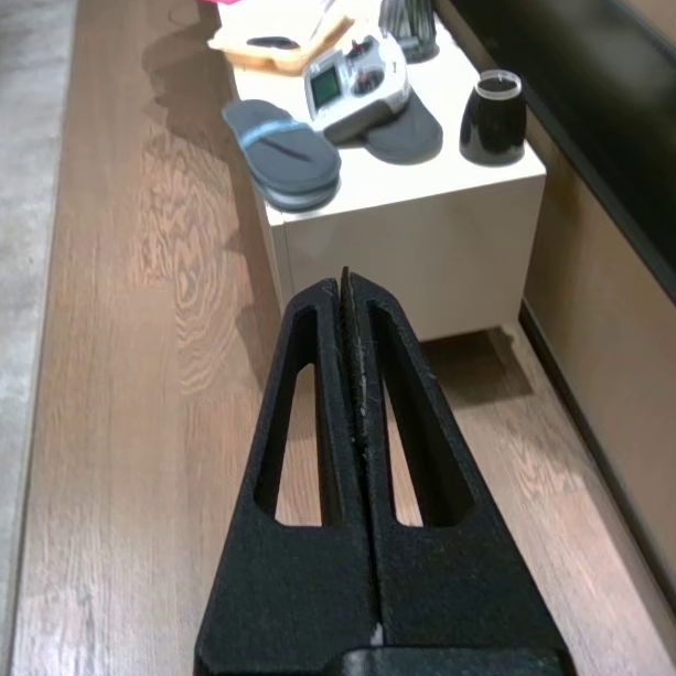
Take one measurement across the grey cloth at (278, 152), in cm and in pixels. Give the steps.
True size ≈ 10.9 cm
Edges: (249, 167), (318, 134)
Apparent size = √((318 - 249)² + (167 - 134)²) = 76 px
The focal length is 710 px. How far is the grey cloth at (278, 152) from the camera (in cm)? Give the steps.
Distance from the camera = focal length × true size / apparent size = 710 × 10.9 / 76 = 101.8 cm
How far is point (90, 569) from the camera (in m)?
1.05
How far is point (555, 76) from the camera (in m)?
1.02
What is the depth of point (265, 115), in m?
1.06
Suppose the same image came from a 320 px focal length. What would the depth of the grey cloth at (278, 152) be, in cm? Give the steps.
Distance from the camera = focal length × true size / apparent size = 320 × 10.9 / 76 = 45.9 cm
